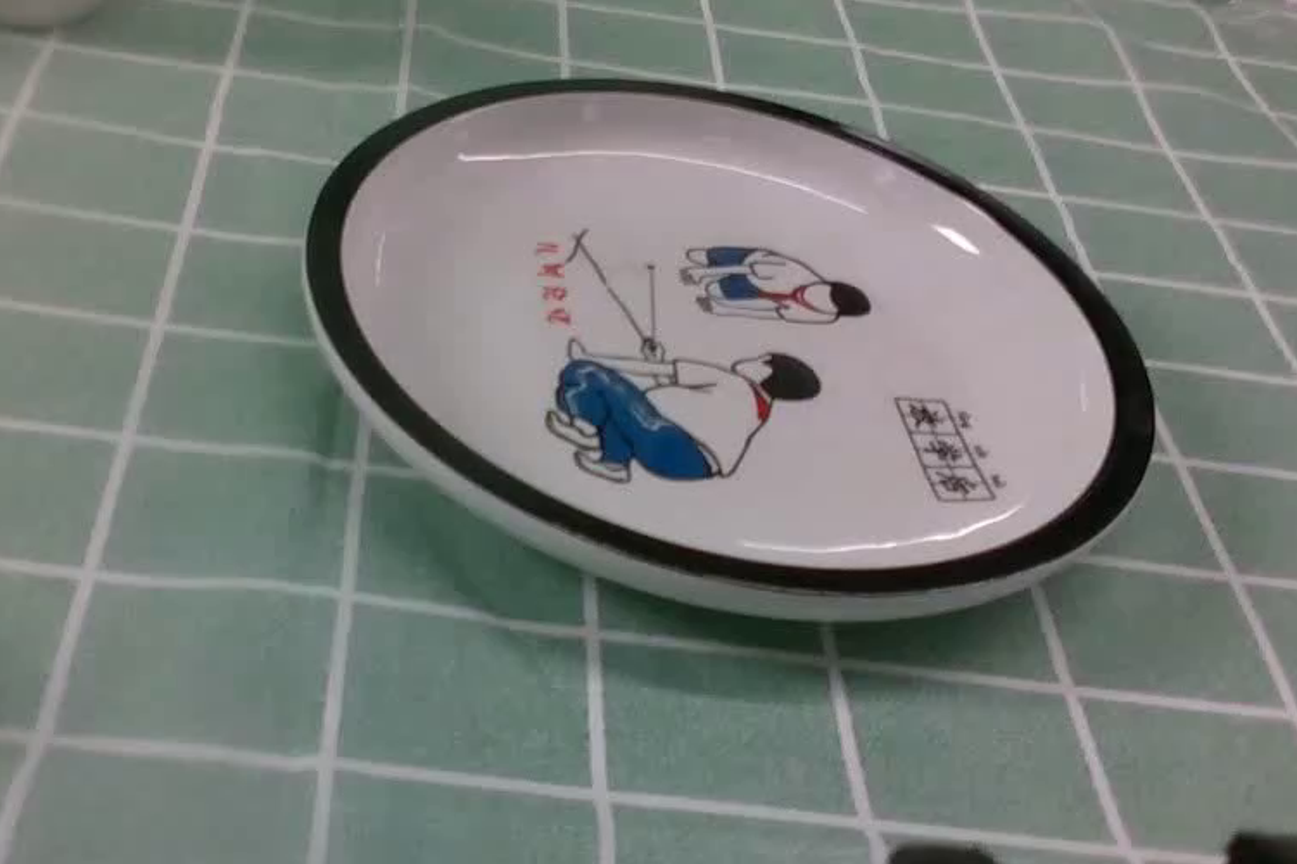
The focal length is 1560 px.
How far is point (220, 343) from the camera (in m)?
0.35
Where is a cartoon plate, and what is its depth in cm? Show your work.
Position in the image: (727, 343)
Edges: (311, 214), (1137, 490)
Size in the image = √((1137 − 311)² + (490 − 214)²) = 871 px
Real size ≈ 18.8 cm
Depth = focal length × real size ÷ size in the image = 1560 × 18.8 ÷ 871 = 33.7 cm
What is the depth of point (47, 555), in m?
0.30
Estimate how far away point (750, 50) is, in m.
0.50
